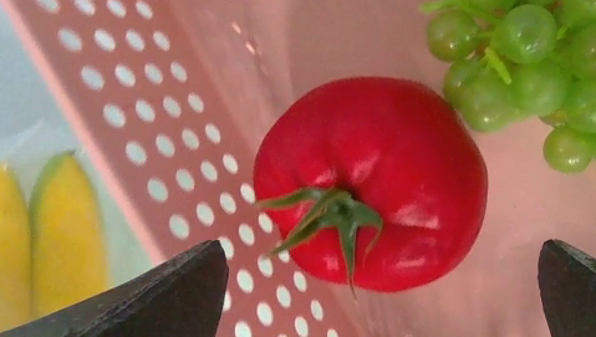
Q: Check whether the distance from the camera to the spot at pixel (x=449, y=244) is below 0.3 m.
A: yes
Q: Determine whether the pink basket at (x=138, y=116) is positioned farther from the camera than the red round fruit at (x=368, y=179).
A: yes
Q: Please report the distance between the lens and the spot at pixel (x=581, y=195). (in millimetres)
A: approx. 201 mm
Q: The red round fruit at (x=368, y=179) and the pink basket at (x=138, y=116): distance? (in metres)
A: approx. 0.093 m
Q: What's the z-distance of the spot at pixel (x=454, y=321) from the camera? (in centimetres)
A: approx. 23.2 cm
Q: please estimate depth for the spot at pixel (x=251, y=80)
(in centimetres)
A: approx. 25.0 cm
